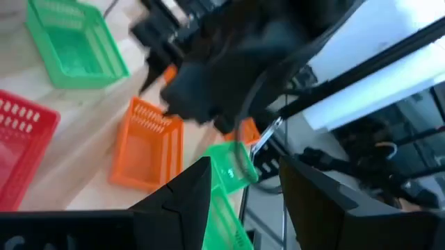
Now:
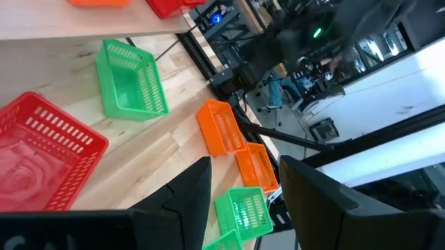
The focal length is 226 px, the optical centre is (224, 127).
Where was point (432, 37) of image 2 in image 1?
out of view
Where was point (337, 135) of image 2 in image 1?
[316, 81]
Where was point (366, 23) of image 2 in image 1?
moved
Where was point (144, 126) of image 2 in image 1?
[105, 93]
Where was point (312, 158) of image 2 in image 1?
[293, 104]
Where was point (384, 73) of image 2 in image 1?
[359, 11]
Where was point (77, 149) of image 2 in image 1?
[26, 128]
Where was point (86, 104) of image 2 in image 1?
[26, 76]
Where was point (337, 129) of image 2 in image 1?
[316, 75]
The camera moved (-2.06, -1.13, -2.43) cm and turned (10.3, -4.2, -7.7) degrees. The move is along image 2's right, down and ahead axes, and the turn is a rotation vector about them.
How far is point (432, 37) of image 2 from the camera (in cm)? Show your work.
Same point in image 1: out of view, so can't triangulate
Depth ≈ 381.0 cm
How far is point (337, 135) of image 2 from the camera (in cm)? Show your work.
Same point in image 1: (316, 81)
Lens distortion: small
With the camera's turn undone = (316, 81) rotated by (-10.3, 4.2, 7.7) degrees = (337, 135)
Parallax in x = 337 − 337 = 0 px, too small to triangulate
Depth ≈ 441.8 cm
